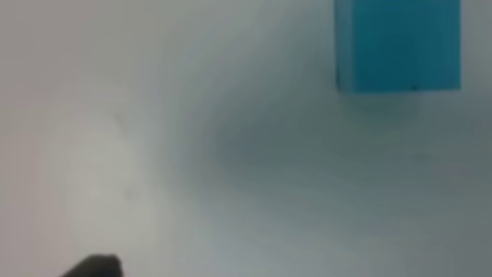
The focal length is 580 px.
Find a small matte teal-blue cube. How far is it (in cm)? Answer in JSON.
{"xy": [398, 27], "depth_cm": 19.6}
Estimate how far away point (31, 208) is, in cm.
21.5
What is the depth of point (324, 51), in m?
0.22
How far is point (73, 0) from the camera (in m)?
0.21
